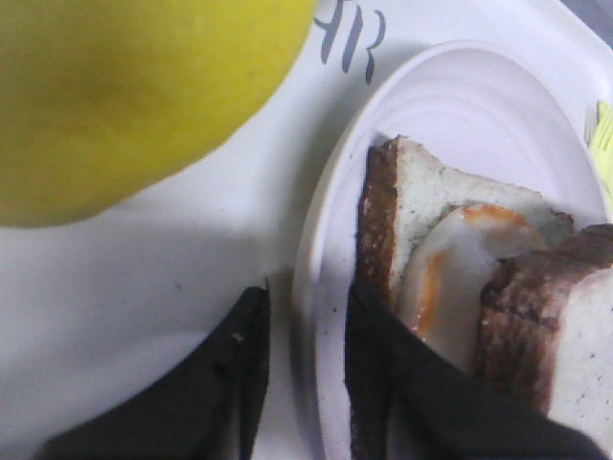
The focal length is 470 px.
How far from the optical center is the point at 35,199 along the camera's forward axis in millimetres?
68

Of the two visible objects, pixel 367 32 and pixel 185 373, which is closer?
pixel 185 373

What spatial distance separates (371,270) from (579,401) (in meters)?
0.07

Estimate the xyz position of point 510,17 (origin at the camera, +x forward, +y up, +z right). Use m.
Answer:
(0.245, 0.099, 0.105)

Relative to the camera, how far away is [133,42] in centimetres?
6.1

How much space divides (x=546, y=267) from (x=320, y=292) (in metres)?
0.06

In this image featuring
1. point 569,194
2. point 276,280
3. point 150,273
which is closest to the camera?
point 150,273

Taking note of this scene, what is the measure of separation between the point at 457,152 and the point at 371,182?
0.06 meters

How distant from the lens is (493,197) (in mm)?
168

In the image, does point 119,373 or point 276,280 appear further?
point 276,280

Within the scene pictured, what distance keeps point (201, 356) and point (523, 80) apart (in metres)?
0.17

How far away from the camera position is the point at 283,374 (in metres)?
0.14

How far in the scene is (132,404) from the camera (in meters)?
0.07

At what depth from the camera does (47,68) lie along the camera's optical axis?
2.22 inches

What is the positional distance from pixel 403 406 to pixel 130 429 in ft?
0.13

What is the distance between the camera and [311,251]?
0.371ft

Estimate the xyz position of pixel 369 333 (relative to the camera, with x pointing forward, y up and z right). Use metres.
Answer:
(0.095, -0.025, 0.012)

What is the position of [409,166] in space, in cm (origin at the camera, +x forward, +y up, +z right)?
(14.6, 1.3, 3.2)

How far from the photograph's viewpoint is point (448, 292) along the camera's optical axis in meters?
0.13

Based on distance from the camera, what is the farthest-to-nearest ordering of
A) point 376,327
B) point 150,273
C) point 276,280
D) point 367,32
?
point 367,32, point 276,280, point 150,273, point 376,327

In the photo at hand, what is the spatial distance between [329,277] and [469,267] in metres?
0.04

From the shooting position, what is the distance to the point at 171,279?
11.8 cm

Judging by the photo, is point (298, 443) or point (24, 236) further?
point (298, 443)
